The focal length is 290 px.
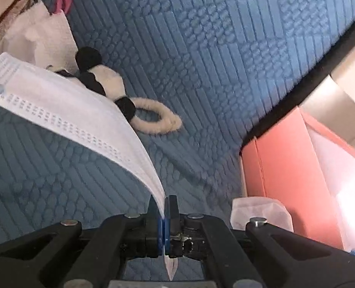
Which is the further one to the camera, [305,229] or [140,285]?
[305,229]

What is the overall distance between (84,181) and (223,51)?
0.230 m

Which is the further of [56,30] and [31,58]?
[56,30]

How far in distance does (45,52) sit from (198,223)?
0.250m

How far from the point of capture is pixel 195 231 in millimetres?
103

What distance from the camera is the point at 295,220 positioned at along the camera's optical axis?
0.321m

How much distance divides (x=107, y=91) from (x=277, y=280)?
0.265 m

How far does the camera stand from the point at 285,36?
330mm

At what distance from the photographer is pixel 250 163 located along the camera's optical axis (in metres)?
0.429

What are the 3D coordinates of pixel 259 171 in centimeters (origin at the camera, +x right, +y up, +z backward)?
(12.1, -4.1, -40.7)

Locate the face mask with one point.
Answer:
[72, 109]

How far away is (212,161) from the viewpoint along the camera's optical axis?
1.267ft

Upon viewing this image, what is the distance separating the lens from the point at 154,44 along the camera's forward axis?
0.336 metres

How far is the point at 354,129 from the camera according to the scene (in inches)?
29.87

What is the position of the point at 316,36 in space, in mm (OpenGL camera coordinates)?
(183, 139, -323)

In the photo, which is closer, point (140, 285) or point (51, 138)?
point (140, 285)

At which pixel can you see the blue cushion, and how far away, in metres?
(202,10), 0.309 metres

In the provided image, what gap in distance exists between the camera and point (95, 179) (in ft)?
0.882

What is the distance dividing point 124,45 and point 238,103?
177mm
